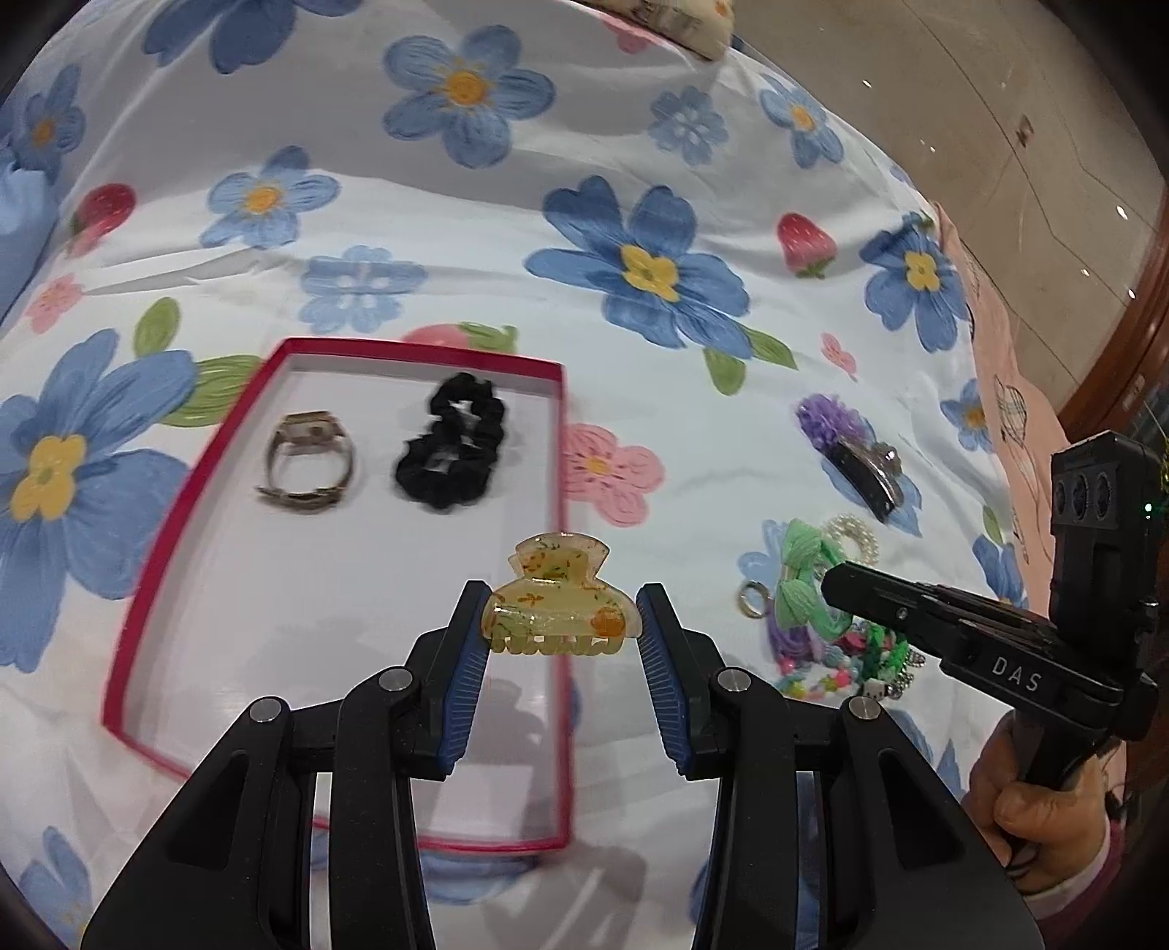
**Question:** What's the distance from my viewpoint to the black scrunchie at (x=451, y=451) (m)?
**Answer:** 0.257 meters

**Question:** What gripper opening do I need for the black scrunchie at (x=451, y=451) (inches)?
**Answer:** 1.8 inches

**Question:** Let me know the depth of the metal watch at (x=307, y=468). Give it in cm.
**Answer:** 23.9 centimeters

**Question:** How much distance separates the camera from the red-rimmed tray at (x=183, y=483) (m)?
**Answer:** 0.181 meters

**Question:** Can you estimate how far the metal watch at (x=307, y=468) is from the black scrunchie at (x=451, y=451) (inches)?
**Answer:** 3.6 inches

